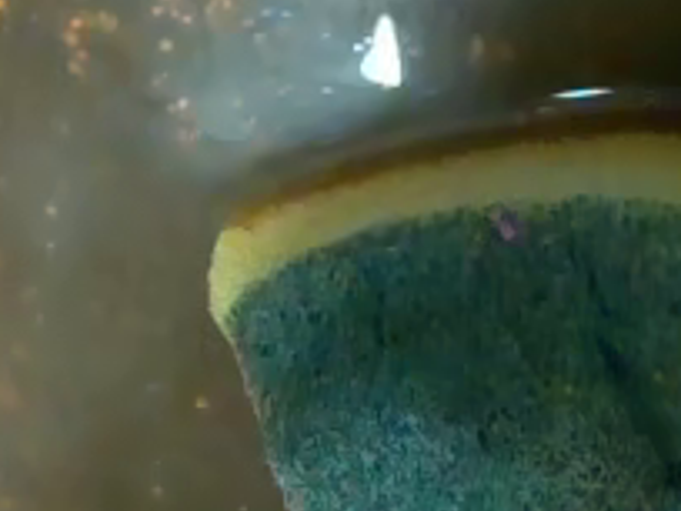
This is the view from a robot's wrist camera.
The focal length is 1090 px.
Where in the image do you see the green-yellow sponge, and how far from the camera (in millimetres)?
505,392, 93 millimetres

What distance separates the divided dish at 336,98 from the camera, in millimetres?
I can't see the divided dish here.

